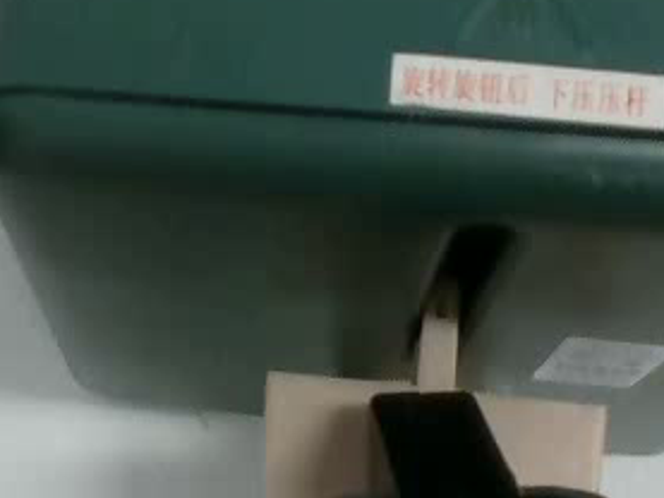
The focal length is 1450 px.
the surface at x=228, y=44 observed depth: 0.166 meters
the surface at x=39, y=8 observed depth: 0.167 meters
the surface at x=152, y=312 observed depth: 0.227 meters
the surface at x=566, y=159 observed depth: 0.165 meters
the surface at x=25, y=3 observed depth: 0.168 meters
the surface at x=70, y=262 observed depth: 0.202 meters
